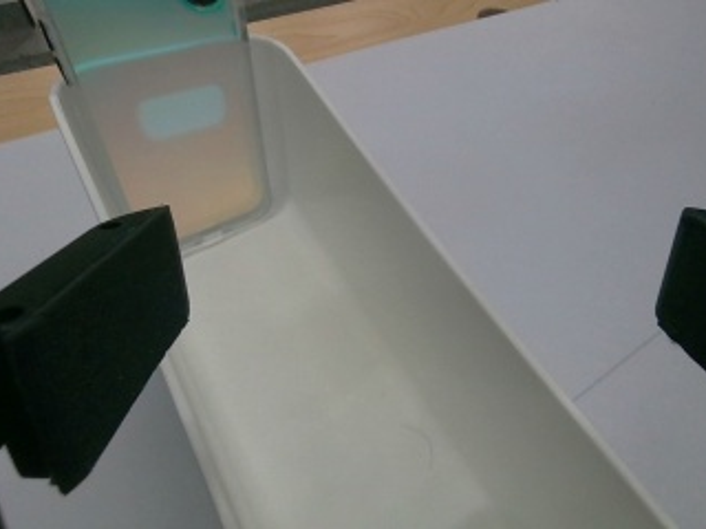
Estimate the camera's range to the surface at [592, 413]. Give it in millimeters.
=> 232
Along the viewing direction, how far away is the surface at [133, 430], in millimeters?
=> 215
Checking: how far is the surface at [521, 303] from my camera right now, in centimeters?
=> 26.5
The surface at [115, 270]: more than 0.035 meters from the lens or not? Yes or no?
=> Yes
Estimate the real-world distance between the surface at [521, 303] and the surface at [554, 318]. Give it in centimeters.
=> 2.0
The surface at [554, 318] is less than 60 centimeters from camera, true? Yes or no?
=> Yes
